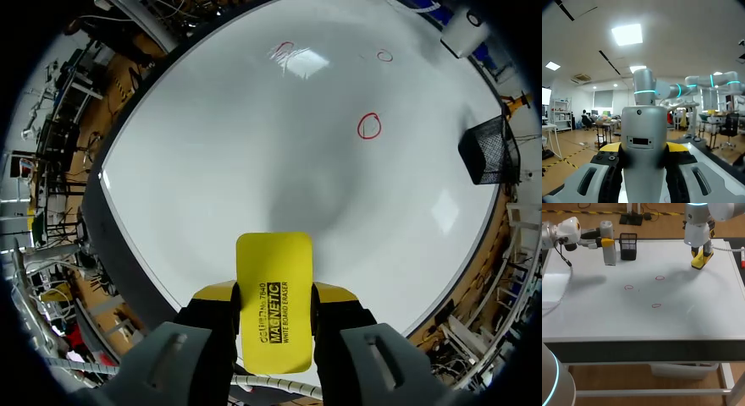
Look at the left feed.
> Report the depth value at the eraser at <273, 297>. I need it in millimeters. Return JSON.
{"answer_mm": 90}
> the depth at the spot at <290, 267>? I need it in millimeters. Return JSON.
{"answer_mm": 98}
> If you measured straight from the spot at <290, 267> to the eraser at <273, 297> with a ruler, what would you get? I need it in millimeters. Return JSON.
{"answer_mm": 20}
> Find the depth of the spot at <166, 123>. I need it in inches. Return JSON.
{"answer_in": 7.9}
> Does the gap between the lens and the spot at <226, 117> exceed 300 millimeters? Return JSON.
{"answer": false}
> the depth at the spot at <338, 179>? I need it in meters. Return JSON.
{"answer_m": 0.174}
